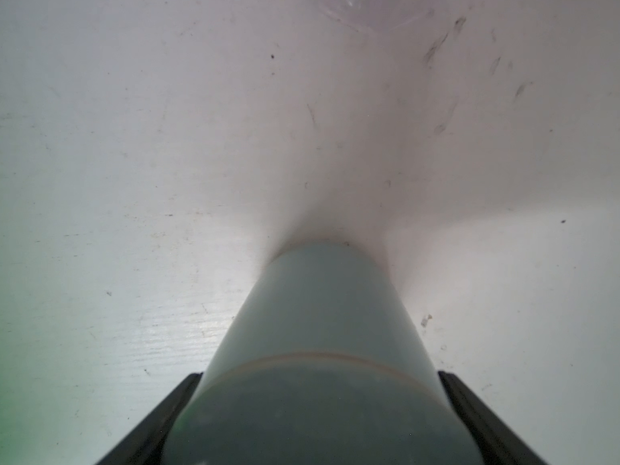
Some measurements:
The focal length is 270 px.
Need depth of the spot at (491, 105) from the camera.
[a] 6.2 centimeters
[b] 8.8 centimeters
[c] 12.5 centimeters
[c] 12.5 centimeters
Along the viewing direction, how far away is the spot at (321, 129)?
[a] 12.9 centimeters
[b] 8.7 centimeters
[a] 12.9 centimeters
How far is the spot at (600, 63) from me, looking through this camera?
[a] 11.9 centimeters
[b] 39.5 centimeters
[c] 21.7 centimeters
[a] 11.9 centimeters
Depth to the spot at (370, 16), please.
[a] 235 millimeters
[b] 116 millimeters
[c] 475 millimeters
[b] 116 millimeters
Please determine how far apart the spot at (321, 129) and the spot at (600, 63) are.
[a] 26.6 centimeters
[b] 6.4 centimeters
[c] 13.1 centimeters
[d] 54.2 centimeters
[c] 13.1 centimeters
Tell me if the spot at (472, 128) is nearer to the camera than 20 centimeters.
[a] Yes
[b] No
[a] Yes
